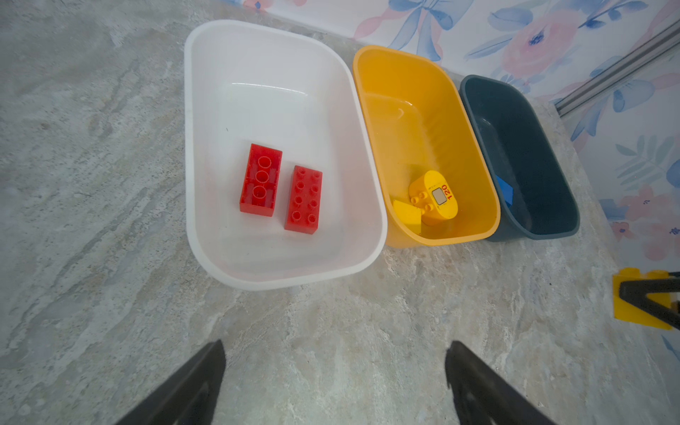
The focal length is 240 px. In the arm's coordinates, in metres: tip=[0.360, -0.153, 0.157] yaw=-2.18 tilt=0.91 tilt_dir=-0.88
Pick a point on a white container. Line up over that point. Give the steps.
White container: at (270, 92)
Going straight down, the gripper lands at: (279, 338)
Gap right in the image ≈ -0.035 m
Gap up in the image ≈ 0.261 m
Image right, in the arm's axes = (cos(yaw), sin(yaw)) = (cos(-2.18), sin(-2.18)) = (-0.572, -0.820)
Image up, in the arm's axes = (-sin(yaw), cos(yaw)) = (0.820, -0.572)
Move = gap right * image right + gap up * image up = -0.035 * (-0.572, -0.820) + 0.261 * (0.820, -0.572) = (0.234, -0.121) m
New position = tip + move = (0.360, -0.153) + (0.234, -0.121) = (0.594, -0.274) m
Distance to move = sqrt(0.234^2 + (-0.121)^2) = 0.263 m
Already lined up (within 0.02 m)? 0.263 >= 0.02, so no
